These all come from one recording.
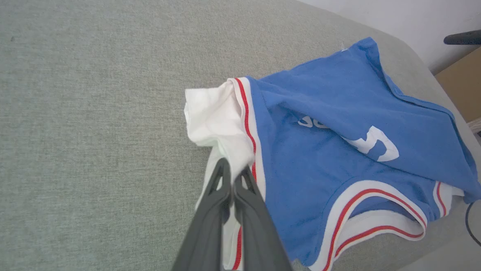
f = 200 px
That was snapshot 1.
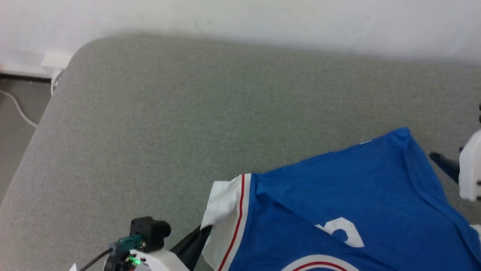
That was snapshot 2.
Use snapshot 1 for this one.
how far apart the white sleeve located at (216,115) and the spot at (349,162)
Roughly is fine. Roughly 166 millimetres in a straight line.
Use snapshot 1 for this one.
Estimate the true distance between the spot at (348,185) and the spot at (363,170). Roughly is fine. approx 36 millimetres
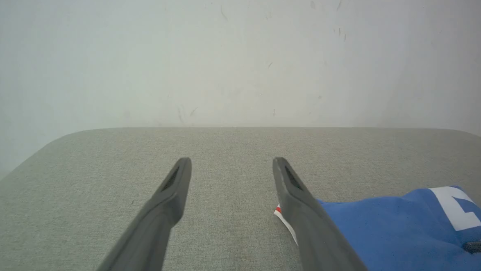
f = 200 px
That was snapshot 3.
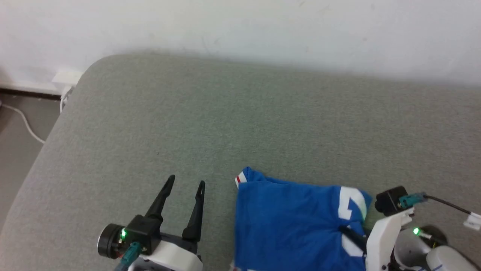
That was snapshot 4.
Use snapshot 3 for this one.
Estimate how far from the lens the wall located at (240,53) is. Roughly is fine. Looks like 498 millimetres.
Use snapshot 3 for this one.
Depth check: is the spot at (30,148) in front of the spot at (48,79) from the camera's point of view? no
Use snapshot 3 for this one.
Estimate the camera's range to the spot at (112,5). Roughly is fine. That's 430 millimetres.
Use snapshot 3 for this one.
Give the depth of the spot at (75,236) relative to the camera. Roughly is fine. Roughly 195 millimetres from the viewpoint.
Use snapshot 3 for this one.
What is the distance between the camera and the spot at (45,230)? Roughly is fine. Around 201 millimetres.
